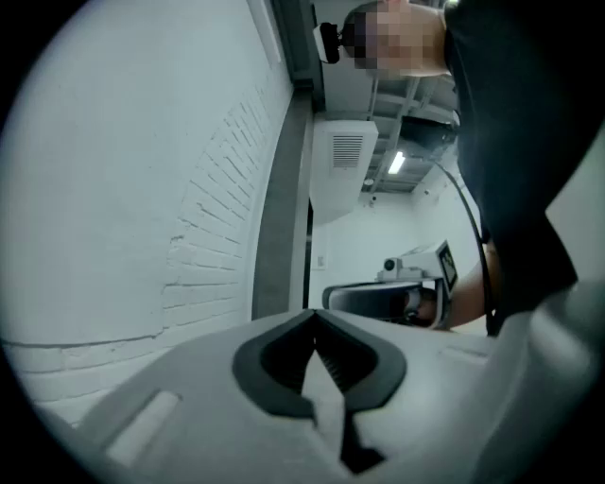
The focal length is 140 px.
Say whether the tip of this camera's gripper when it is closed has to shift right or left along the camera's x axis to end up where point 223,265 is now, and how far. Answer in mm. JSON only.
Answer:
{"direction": "left", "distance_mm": 345}

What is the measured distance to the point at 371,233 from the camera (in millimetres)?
3563

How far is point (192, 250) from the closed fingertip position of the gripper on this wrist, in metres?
0.463

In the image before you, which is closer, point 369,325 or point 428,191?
point 369,325

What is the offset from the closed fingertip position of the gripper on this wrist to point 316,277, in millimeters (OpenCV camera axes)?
(276, 863, 3420)

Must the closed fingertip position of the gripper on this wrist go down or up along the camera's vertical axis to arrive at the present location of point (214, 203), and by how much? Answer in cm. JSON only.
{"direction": "up", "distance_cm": 19.5}

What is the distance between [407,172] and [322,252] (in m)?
3.001

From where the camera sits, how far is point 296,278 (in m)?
0.817

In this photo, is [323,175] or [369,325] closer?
[369,325]

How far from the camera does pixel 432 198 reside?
8.721 feet

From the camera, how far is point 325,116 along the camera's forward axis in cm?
155.4

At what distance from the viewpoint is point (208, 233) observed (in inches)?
18.01

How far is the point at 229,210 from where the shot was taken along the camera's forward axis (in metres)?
0.564

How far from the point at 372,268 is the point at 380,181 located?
7.618ft

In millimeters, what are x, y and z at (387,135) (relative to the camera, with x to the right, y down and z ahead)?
(1428, -1844, 1941)

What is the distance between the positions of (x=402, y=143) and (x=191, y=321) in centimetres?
367.4

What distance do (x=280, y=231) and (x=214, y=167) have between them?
1.454 ft

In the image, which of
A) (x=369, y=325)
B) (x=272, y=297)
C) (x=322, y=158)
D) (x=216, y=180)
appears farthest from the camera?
(x=322, y=158)

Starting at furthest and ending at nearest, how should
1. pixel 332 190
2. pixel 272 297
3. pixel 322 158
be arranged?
1. pixel 332 190
2. pixel 322 158
3. pixel 272 297

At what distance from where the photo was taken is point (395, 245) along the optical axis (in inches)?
133.04

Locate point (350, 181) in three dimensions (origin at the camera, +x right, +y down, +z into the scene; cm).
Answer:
(80.2, -105.5, 235.9)

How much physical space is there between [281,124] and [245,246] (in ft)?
3.575

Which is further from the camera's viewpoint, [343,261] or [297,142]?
[343,261]

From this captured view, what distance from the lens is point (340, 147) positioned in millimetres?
1690

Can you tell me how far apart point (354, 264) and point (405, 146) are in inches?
114.80

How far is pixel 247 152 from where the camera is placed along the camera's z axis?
2.108ft

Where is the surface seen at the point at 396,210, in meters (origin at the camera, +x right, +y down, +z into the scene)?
(2.584, -0.877, 3.579)
